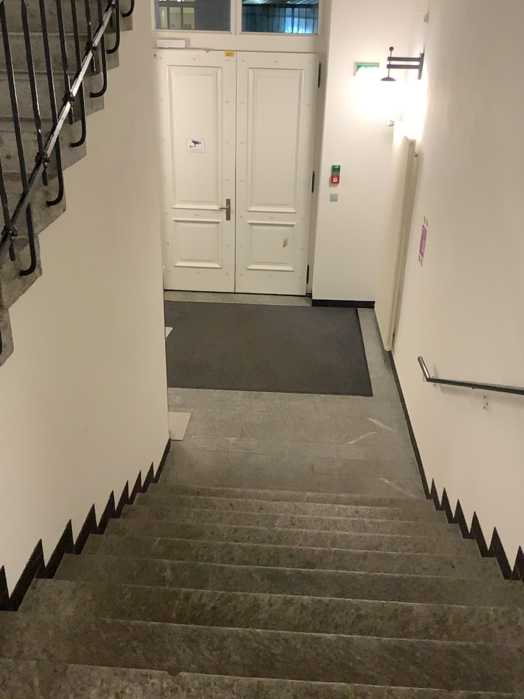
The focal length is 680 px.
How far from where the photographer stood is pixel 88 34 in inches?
95.9

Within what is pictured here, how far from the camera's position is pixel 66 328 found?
2.79 m

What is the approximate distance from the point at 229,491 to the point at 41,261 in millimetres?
2334

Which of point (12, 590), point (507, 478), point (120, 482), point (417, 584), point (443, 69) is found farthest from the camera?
point (443, 69)

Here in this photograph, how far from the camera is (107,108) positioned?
3.22 metres

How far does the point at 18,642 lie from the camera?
82.4 inches

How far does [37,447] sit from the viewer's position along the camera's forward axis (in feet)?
8.29

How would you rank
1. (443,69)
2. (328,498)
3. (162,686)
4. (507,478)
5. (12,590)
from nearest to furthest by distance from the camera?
1. (162,686)
2. (12,590)
3. (507,478)
4. (328,498)
5. (443,69)

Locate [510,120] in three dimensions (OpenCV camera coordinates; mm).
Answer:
(1186, -1089, 3184)

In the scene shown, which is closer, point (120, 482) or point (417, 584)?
point (417, 584)

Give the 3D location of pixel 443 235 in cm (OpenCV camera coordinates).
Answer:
(120, -75, 446)

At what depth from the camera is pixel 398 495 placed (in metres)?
4.49

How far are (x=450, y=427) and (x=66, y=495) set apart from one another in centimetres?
224

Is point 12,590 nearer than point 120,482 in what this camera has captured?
Yes

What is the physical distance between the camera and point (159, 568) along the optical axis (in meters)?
2.84

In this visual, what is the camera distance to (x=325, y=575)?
9.61 ft

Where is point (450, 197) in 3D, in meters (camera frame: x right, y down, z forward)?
(1.21, -0.98, 4.32)

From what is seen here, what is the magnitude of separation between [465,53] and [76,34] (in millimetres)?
2568

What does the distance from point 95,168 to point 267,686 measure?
219 cm

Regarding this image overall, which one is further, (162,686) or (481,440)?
(481,440)

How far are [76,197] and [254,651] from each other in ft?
5.97

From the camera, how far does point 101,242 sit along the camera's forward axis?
3207 millimetres

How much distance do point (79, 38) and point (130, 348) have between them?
186 centimetres
